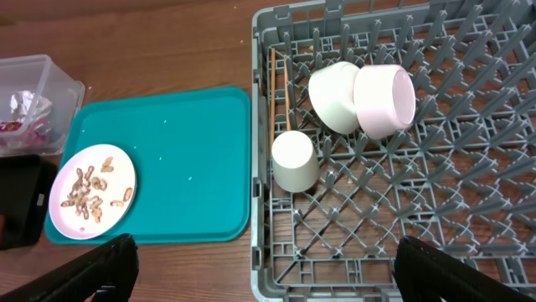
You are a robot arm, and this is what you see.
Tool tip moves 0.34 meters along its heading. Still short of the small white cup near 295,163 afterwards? no
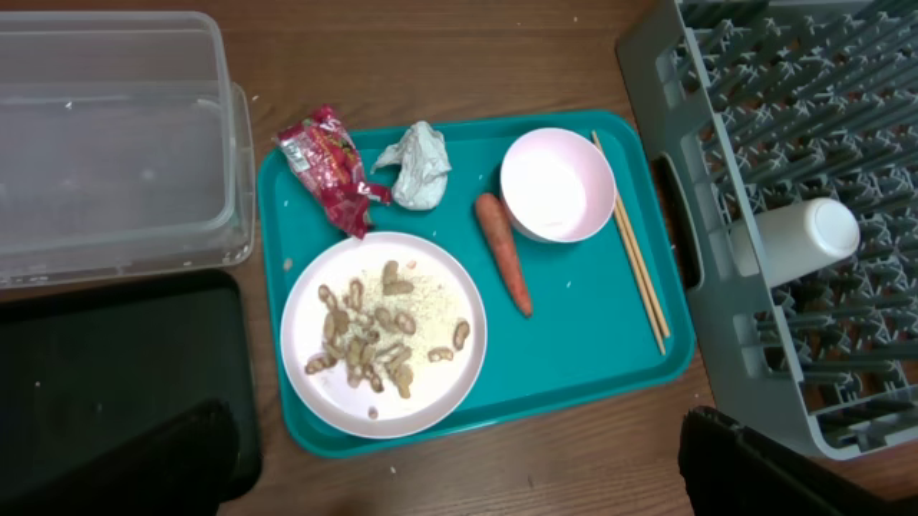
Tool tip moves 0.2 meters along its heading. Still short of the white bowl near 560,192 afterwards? yes
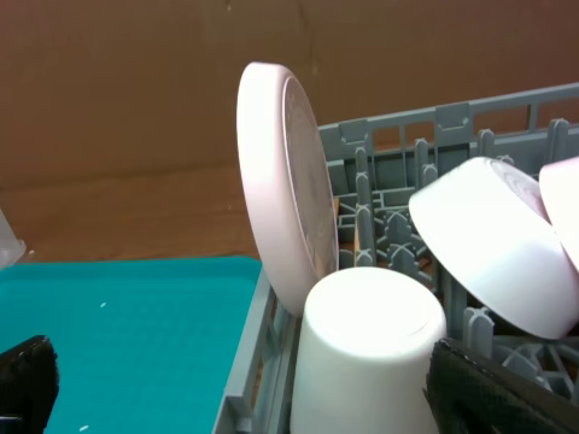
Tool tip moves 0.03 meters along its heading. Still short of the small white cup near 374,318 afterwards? yes
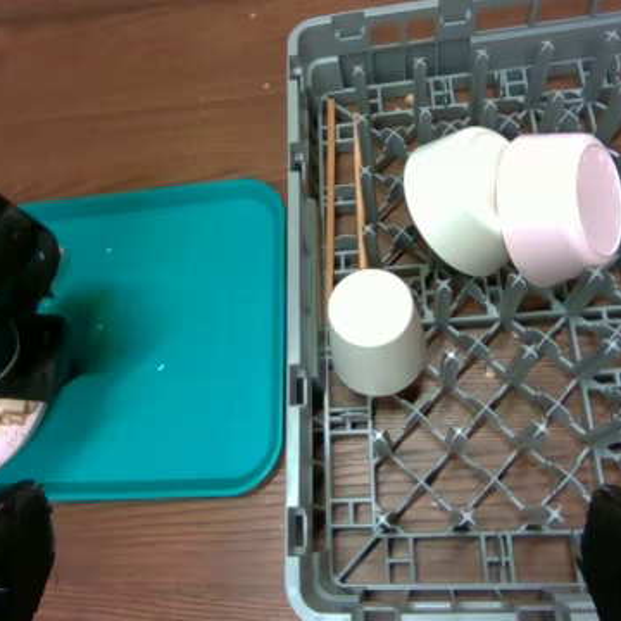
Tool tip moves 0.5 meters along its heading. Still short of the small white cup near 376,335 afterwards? no
